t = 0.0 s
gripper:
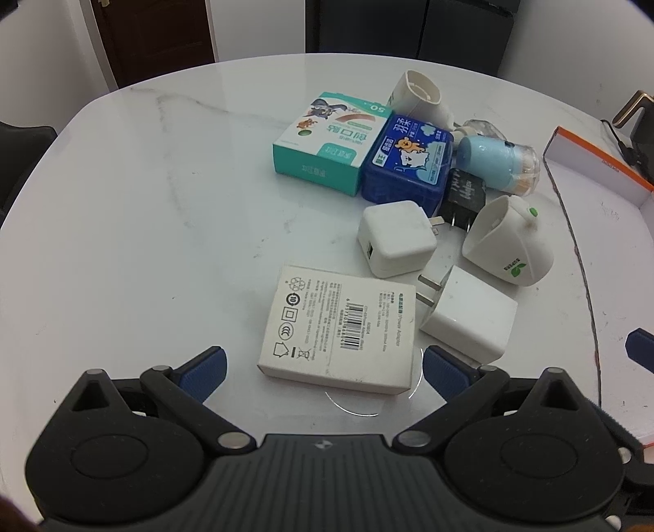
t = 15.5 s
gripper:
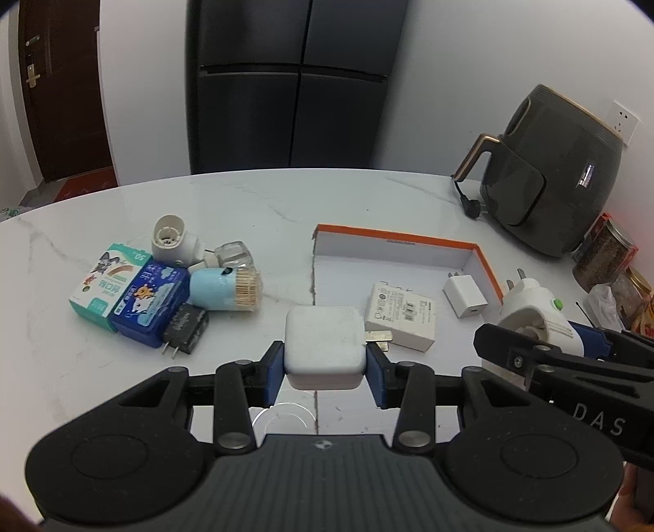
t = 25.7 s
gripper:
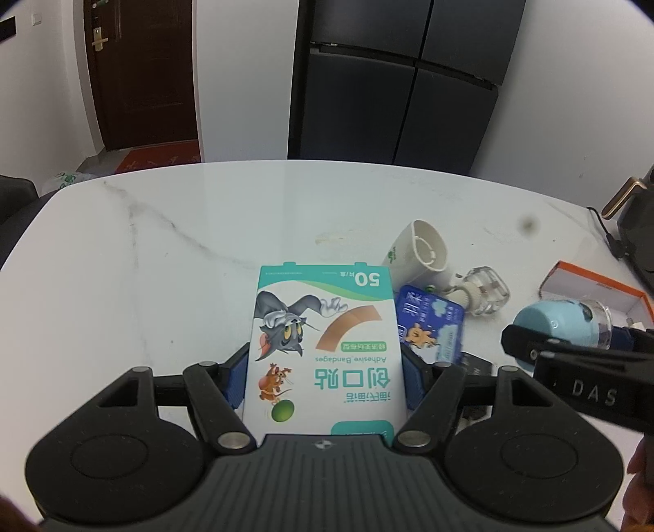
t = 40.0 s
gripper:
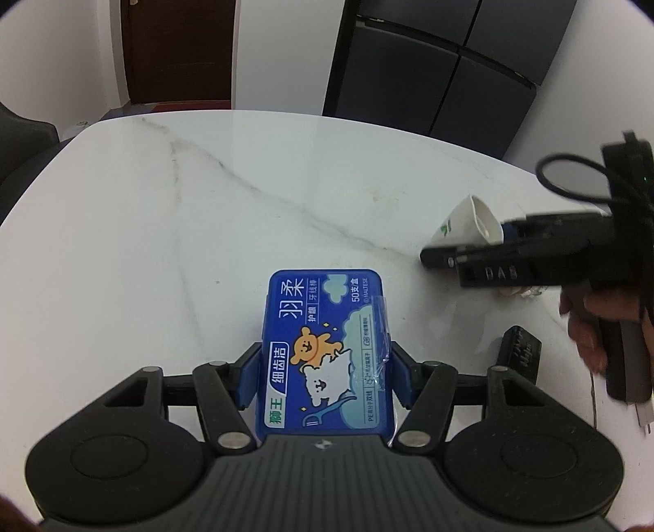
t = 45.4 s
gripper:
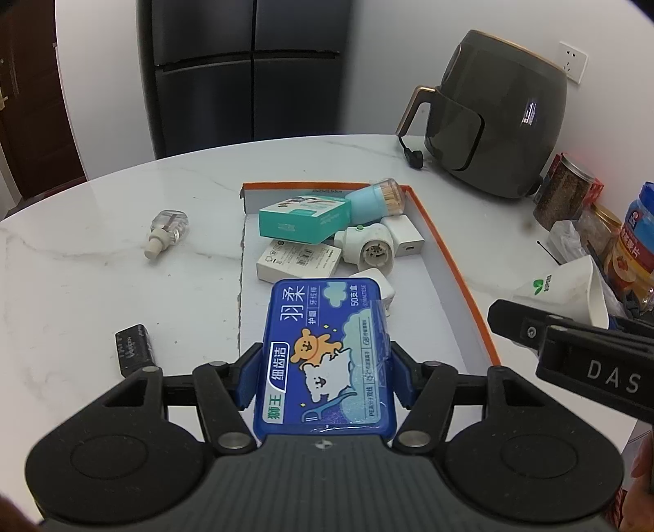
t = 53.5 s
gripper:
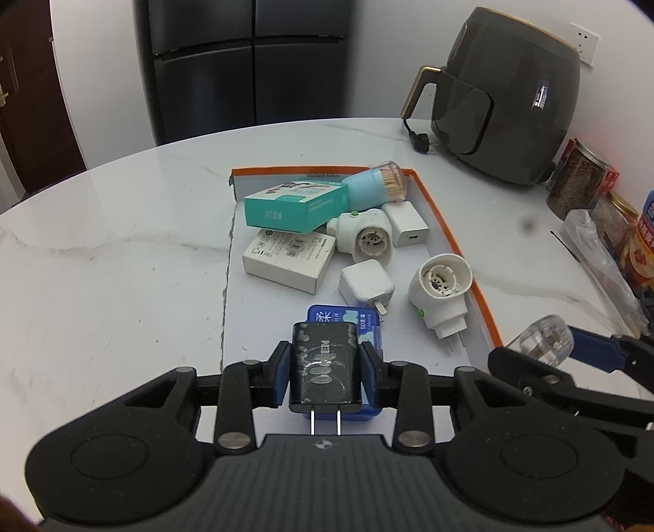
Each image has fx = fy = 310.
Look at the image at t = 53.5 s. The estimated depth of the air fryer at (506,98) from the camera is 34.3cm.
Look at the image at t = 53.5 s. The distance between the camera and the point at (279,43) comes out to 94.3cm.
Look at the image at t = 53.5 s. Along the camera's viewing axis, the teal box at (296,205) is 25.5cm out.
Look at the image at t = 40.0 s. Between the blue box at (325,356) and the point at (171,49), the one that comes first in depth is the blue box at (325,356).
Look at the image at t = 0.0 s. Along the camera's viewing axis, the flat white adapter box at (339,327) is 15.3cm out.
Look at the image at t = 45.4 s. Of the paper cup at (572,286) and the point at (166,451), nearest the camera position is the point at (166,451).
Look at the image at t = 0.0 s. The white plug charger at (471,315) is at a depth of 15.7cm.
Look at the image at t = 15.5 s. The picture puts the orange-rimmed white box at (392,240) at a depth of 37.7cm.
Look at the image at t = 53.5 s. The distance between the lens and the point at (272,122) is 121.7cm.
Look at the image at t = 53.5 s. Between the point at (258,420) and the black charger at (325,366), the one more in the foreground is the black charger at (325,366).
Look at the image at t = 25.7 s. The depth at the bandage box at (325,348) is 12.7cm.
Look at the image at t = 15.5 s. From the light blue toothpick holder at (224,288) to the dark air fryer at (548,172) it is 51.7cm.
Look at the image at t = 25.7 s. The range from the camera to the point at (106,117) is 147.5cm.
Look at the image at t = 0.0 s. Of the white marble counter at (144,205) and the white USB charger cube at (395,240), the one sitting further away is the white marble counter.
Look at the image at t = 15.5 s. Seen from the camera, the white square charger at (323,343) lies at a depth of 14.0cm.
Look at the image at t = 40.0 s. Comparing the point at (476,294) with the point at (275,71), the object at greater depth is the point at (275,71).
